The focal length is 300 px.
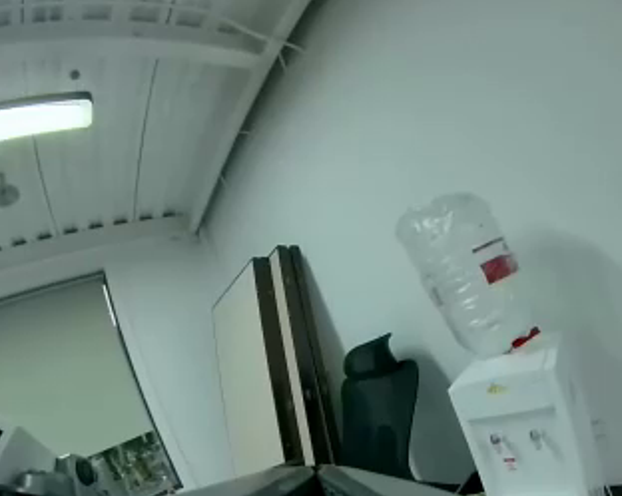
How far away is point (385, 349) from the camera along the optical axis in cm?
118.8

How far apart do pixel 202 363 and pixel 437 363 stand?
1993 mm

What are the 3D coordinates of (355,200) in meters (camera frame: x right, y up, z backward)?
(0.222, 0.243, -1.529)

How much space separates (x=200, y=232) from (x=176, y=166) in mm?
853

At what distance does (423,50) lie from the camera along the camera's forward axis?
116.1 cm

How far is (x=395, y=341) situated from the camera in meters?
1.39

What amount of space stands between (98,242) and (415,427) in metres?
2.89

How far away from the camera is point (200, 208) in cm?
278.6

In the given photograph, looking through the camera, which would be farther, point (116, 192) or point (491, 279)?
point (116, 192)

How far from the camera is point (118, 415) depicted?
6.522ft

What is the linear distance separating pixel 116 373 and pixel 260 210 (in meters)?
1.81

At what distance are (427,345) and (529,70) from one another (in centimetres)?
116.2

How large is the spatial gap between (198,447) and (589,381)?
256.8cm

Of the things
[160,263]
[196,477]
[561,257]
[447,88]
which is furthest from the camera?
[160,263]

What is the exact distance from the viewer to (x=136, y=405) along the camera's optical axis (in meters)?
2.10

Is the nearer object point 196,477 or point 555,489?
point 555,489

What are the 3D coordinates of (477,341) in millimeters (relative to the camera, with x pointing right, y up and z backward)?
(447, -234, -709)

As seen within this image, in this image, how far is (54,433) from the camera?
166.0cm

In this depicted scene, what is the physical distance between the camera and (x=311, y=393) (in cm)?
143.8

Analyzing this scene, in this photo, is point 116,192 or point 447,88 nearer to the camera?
point 447,88

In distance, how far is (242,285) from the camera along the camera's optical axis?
1.87 m

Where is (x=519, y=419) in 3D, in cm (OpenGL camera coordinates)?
(51.4, -39.3, -55.7)

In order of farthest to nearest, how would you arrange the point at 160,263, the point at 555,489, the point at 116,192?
the point at 160,263, the point at 116,192, the point at 555,489
